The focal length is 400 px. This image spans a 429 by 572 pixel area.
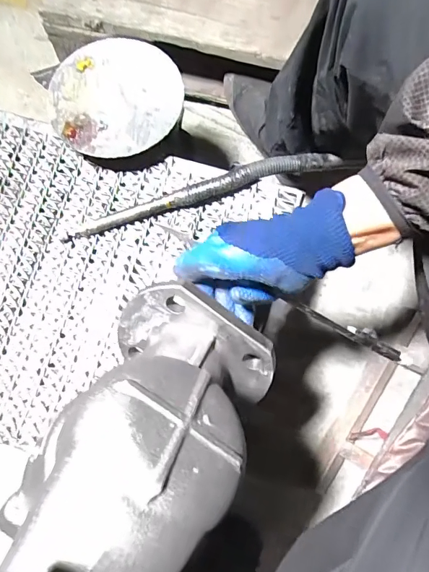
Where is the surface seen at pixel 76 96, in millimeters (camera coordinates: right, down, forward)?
(-170, -233, 496)

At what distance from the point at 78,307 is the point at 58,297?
2.8cm

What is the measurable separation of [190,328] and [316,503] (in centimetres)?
39.7

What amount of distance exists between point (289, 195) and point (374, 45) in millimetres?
208

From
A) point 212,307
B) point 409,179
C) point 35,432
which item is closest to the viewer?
point 409,179

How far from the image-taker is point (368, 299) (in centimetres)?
67.4

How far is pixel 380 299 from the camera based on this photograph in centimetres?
67.0

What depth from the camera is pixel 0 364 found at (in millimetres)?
475

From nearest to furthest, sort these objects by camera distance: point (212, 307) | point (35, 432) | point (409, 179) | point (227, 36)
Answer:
point (409, 179) → point (212, 307) → point (35, 432) → point (227, 36)

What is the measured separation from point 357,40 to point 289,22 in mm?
393

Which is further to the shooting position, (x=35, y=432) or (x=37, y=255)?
(x=37, y=255)

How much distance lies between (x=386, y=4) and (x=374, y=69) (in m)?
0.04

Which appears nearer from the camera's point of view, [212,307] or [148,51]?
[212,307]

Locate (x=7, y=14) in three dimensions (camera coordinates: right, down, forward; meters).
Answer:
(-0.408, -0.536, 0.796)

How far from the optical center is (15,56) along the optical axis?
791mm

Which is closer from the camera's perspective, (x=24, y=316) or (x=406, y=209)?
(x=406, y=209)

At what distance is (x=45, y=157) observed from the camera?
1.734 ft

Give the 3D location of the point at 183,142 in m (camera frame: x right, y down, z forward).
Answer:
(-0.051, -0.233, 0.657)

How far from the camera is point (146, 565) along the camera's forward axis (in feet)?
0.69

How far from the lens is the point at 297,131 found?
0.50 meters

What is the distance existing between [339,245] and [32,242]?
384 mm

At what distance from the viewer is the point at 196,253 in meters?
0.33

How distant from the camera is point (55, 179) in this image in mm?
523
